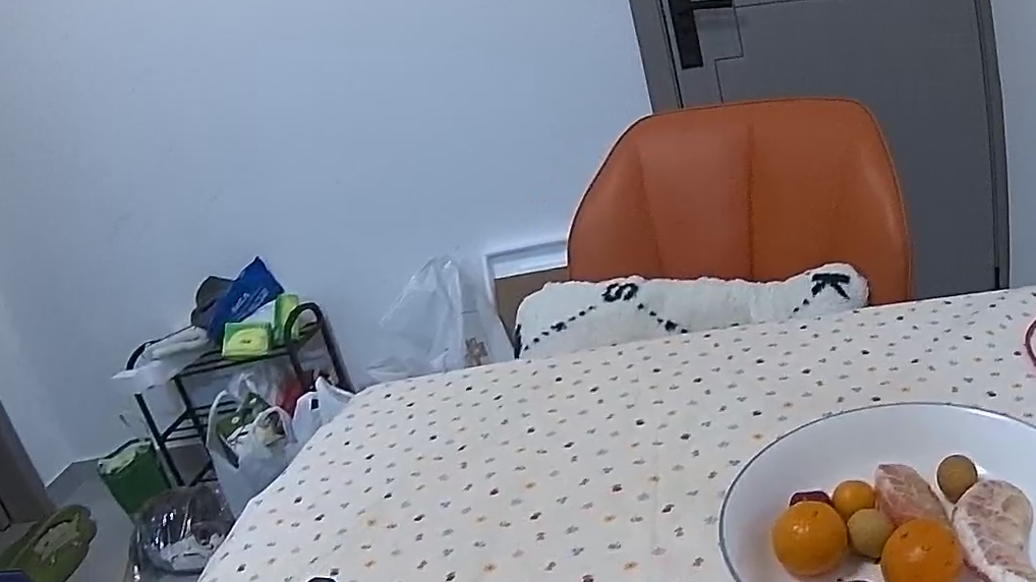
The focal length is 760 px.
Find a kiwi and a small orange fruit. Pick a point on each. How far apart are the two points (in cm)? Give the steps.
Kiwi: at (954, 473), depth ≈ 39.5 cm
Small orange fruit: at (807, 538), depth ≈ 36.6 cm
Gap across the image ≈ 10.1 cm
Depth gap = 39.5 - 36.6 = 2.9 cm
Distance = √(gap across the image² + depth gap²) = √(10.1² + 2.9²) = 10.5 cm
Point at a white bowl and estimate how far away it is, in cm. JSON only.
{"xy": [841, 446], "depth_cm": 43.9}
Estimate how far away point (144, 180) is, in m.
1.900
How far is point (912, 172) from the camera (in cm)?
172.4
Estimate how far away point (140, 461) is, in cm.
201.8
